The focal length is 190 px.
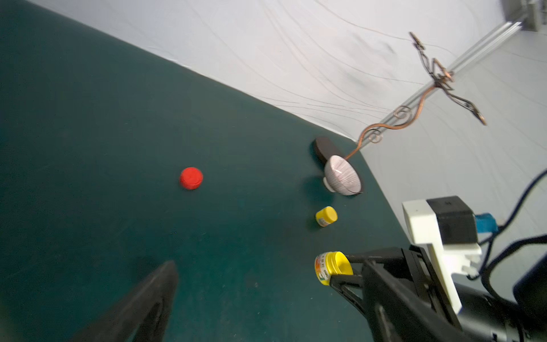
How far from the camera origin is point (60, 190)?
221mm

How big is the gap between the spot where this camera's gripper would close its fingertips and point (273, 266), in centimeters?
24.6

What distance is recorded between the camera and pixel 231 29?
443mm

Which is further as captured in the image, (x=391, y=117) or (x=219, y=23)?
(x=391, y=117)

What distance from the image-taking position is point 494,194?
1.759 ft

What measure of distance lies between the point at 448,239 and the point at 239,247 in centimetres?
25.2

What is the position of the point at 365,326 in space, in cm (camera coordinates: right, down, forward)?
(17.4, 27.9, 35.3)

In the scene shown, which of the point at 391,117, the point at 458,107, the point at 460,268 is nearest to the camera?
the point at 460,268

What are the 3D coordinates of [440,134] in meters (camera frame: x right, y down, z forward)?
(0.586, -0.099, 0.663)

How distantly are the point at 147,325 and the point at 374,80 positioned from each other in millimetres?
759

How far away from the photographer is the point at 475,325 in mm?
168

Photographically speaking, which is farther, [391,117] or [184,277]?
[391,117]

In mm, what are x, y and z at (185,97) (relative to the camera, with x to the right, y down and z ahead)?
(-186, -139, 416)

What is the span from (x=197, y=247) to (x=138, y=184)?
118 mm

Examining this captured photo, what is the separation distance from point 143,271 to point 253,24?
489 millimetres

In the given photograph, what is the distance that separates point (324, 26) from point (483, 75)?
0.56 m

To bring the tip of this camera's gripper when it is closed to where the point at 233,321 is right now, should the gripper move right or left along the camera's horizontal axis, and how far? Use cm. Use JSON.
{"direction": "left", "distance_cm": 4.9}

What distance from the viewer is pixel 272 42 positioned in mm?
482

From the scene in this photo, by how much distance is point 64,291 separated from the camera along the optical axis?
0.604ft

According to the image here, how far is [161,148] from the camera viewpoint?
32.1 cm

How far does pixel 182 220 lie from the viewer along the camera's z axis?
278 mm

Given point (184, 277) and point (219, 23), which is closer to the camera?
point (184, 277)

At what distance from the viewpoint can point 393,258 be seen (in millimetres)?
222

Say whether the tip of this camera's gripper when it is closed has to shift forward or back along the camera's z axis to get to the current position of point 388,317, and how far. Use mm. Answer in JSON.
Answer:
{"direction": "back", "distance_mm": 17}

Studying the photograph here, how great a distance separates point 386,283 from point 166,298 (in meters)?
0.10

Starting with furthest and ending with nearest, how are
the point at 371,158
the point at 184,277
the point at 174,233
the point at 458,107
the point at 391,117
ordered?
the point at 371,158 > the point at 391,117 > the point at 458,107 > the point at 174,233 > the point at 184,277

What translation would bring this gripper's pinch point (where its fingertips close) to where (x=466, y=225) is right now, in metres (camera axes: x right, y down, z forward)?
(0.157, -0.005, 0.058)
